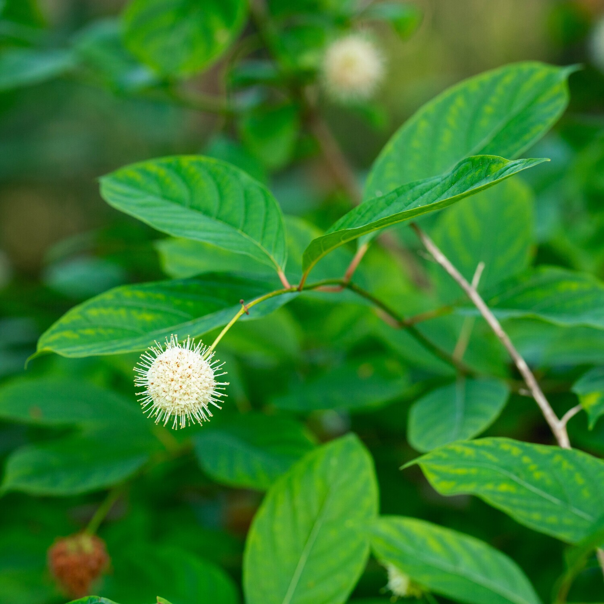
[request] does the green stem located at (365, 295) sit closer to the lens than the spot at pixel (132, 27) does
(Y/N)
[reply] Y
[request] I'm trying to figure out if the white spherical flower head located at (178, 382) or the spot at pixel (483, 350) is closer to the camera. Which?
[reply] the white spherical flower head located at (178, 382)
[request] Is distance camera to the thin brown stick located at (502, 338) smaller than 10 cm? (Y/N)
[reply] N
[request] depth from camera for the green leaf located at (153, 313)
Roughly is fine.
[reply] ~30 cm
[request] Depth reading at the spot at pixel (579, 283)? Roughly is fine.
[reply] ~33 cm
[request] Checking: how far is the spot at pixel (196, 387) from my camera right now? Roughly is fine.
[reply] ~30 cm
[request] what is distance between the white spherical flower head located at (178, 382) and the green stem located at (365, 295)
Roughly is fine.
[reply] ~7 cm
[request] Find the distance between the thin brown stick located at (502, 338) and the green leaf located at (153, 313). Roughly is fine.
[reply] ~12 cm
